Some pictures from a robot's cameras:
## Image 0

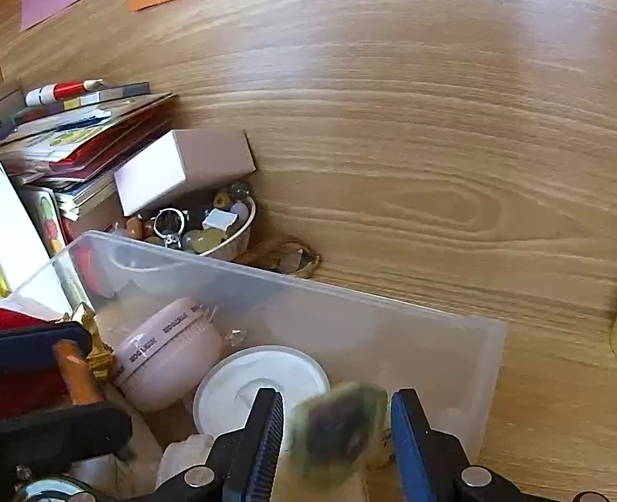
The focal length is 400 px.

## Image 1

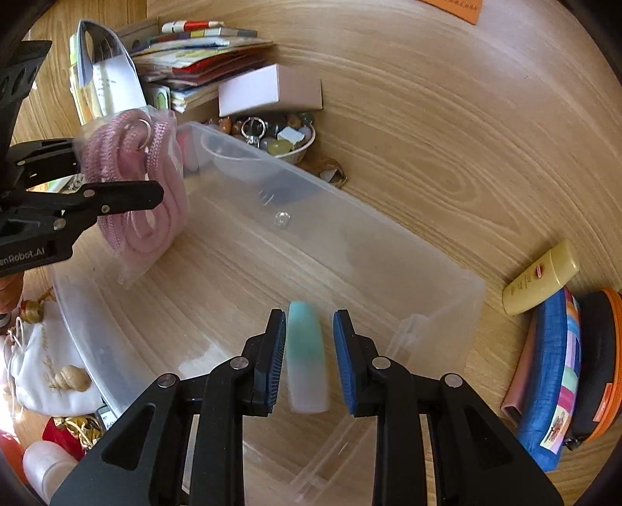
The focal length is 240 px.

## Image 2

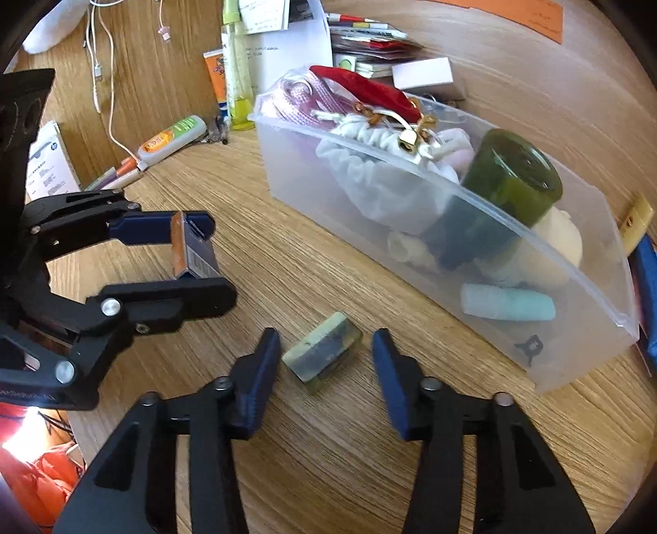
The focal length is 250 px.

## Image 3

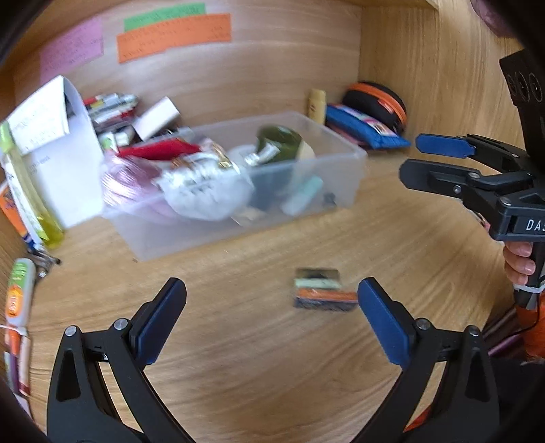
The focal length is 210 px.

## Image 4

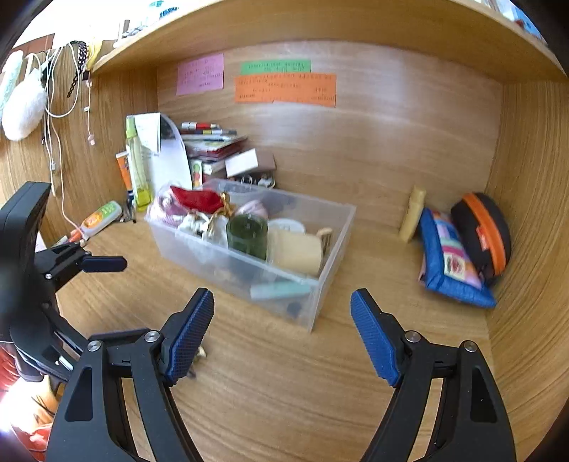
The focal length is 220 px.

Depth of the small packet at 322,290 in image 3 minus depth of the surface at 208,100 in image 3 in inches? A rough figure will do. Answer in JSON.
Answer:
{"value_in": -8}
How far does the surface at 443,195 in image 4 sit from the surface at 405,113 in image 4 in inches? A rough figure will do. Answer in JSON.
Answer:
{"value_in": 6}
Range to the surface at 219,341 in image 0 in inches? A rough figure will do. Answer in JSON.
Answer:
{"value_in": 8}
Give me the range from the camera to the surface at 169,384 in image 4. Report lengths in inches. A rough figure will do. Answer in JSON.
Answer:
{"value_in": 2}
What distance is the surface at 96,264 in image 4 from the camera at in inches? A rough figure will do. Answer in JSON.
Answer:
{"value_in": 7}
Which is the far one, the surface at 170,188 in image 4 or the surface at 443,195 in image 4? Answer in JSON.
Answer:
{"value": "surface at 443,195 in image 4"}
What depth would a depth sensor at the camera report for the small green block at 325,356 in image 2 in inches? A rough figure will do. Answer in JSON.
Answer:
{"value_in": 4}
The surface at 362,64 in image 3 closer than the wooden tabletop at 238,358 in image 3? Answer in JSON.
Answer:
{"value": false}
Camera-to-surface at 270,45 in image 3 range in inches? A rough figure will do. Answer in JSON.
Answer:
{"value_in": 12}
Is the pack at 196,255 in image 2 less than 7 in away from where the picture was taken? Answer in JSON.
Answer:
{"value": true}
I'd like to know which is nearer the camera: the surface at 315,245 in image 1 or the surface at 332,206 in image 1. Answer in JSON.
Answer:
{"value": "surface at 332,206 in image 1"}
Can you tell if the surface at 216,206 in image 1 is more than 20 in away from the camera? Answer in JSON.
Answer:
{"value": false}
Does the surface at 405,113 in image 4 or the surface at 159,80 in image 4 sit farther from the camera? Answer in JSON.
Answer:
{"value": "surface at 159,80 in image 4"}
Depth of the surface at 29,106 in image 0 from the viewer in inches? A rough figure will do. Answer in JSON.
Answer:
{"value_in": 11}
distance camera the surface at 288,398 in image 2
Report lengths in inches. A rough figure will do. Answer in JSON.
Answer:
{"value_in": 4}
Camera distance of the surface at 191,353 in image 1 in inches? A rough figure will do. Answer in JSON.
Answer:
{"value_in": 6}
